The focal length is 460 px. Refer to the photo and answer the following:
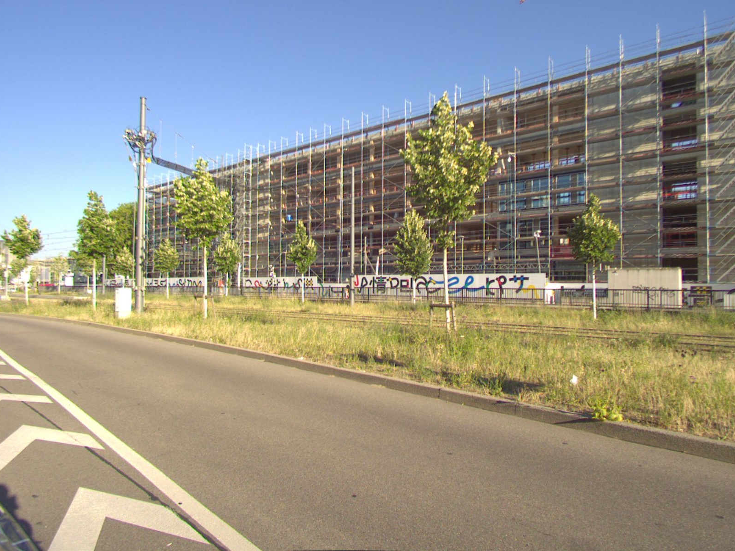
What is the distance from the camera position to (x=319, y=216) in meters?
66.2

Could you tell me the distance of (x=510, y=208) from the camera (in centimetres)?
4623

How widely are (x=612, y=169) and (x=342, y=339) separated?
3808 centimetres

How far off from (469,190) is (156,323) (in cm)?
1131

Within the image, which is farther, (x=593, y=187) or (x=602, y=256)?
(x=593, y=187)

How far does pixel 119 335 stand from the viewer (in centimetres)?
1344

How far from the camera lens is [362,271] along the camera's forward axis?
187 feet

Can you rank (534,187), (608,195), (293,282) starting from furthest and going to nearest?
(293,282) → (534,187) → (608,195)

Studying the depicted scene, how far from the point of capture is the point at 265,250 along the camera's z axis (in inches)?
2692

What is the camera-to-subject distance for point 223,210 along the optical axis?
55.6 ft

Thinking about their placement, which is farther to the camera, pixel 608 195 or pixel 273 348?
pixel 608 195

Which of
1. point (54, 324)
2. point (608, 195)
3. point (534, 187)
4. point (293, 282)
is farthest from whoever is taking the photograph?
point (293, 282)

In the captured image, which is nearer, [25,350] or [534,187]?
[25,350]

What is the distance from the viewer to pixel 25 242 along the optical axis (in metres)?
28.2

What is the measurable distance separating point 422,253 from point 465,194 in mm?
18193

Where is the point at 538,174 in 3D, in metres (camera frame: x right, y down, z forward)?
(15.80, -9.12, 43.33)

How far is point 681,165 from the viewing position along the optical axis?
40058 millimetres

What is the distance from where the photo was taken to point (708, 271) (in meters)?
36.8

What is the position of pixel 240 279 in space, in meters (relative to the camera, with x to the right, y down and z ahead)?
(-20.28, 0.63, 71.85)

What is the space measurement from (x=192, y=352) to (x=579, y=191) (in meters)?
39.7

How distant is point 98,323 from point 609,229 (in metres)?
22.6

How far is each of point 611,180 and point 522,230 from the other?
839cm

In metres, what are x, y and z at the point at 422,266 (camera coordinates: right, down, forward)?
(3.44, -0.54, 28.99)
